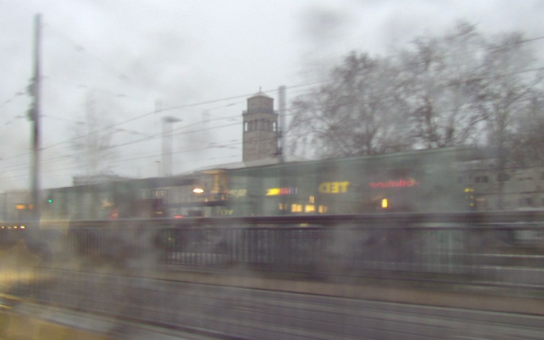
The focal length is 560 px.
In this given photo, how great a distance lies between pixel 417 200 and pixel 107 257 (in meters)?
8.88

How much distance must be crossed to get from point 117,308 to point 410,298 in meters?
8.62

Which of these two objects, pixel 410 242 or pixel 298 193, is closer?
pixel 410 242

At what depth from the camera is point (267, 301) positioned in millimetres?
11365

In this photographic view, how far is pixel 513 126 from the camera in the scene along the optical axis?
55671mm

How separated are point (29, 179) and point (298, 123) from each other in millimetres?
44083

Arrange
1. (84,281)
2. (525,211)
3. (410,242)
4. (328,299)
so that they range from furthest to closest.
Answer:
(84,281) → (410,242) → (328,299) → (525,211)

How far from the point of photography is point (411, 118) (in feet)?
145

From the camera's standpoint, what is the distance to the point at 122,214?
65.2 feet

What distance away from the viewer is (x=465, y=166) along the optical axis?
1147 cm

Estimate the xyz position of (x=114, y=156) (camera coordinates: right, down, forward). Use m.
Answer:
(-5.46, -0.43, 19.49)

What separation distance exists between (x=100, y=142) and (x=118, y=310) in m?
6.97

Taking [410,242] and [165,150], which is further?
[165,150]

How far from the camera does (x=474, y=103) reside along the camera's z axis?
49560 mm

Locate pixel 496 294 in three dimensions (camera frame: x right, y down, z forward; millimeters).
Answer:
(3376, 1816, 8367)

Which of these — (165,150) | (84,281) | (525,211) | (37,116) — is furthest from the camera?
(37,116)

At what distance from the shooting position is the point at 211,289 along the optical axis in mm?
12396

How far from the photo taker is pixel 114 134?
19.3 metres

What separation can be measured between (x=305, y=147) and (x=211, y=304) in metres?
55.0

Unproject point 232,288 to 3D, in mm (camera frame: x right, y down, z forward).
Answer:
(-859, 2520, 12050)

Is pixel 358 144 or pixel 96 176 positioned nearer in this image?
pixel 96 176

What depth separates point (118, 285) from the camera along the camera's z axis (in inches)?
588

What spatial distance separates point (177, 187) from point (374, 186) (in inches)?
369
